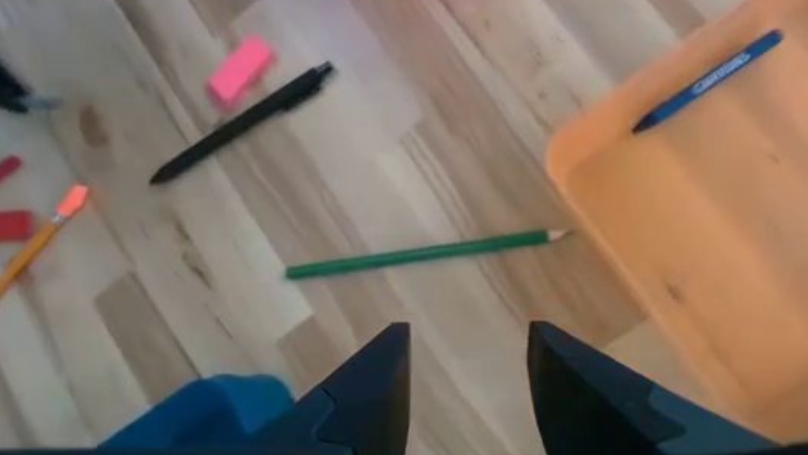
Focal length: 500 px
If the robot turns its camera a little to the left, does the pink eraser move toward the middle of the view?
yes
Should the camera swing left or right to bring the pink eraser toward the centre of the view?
left
